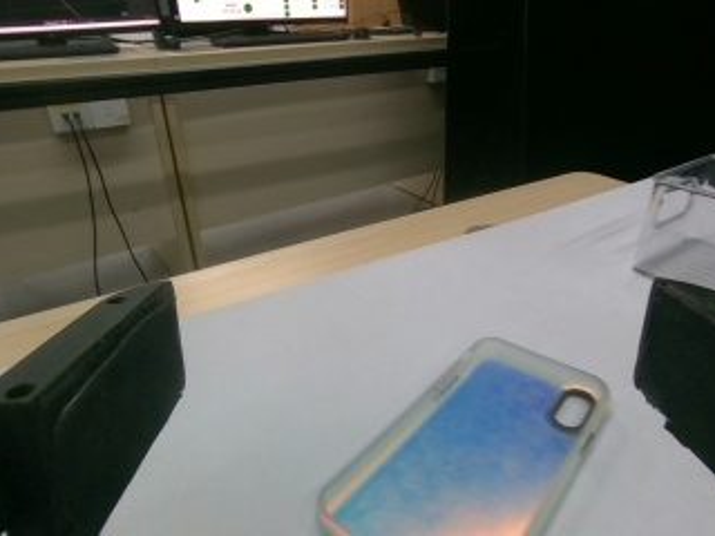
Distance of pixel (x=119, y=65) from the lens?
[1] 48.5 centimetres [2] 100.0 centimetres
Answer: [2]
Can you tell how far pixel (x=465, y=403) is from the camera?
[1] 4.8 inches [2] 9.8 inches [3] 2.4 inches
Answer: [2]
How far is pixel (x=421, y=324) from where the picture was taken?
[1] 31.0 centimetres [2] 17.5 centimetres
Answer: [1]
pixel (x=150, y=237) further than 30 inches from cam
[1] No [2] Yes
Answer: [2]
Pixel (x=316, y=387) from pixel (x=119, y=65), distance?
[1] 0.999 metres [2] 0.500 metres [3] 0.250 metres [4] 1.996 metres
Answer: [1]
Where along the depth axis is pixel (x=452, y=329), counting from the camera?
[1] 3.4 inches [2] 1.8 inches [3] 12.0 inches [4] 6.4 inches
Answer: [3]
